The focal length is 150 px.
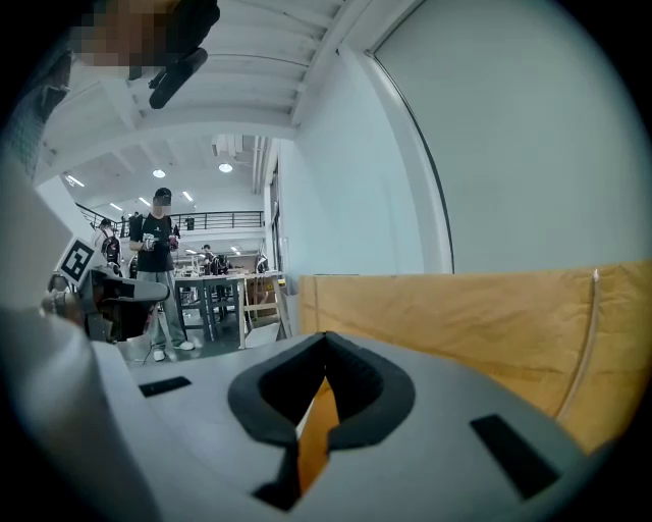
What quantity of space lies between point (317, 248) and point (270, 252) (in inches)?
188.54

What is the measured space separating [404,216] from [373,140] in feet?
1.318

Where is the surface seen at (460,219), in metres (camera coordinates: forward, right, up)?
(0.432, 0.482, 0.138)

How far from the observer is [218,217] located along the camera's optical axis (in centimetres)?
548.5

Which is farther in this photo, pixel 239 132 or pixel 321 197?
pixel 239 132

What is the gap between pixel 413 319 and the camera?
41.6 cm

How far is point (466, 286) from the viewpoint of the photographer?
0.284 metres

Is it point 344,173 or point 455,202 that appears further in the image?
point 344,173

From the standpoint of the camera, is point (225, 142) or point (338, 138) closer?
point (338, 138)

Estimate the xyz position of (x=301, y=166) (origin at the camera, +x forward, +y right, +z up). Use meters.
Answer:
(1.483, -0.254, 0.978)

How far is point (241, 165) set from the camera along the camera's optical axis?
16.480 feet

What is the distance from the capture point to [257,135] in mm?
1403

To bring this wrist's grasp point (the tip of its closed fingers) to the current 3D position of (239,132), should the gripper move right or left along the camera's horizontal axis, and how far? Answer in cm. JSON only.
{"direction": "left", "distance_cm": 93.8}

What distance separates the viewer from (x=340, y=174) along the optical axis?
32.85 inches

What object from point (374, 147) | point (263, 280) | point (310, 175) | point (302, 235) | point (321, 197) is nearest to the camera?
point (374, 147)

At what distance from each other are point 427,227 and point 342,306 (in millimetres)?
535

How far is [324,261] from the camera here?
1.115 m

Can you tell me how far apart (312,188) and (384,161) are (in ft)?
2.672

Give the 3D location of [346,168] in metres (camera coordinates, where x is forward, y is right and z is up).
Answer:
(0.778, 0.121, 0.499)

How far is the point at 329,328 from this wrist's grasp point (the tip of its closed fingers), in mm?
895

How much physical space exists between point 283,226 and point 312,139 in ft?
4.790

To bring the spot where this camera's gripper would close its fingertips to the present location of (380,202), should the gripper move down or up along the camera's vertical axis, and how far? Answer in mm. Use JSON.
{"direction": "up", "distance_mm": 284}

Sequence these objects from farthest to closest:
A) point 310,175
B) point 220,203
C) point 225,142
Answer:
point 220,203 > point 225,142 > point 310,175

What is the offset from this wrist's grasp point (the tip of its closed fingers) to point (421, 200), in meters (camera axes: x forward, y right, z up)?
(0.351, 0.336, 0.252)

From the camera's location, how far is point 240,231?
230.69 inches

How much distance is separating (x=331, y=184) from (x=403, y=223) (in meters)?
0.626

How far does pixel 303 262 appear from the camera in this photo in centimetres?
159.2
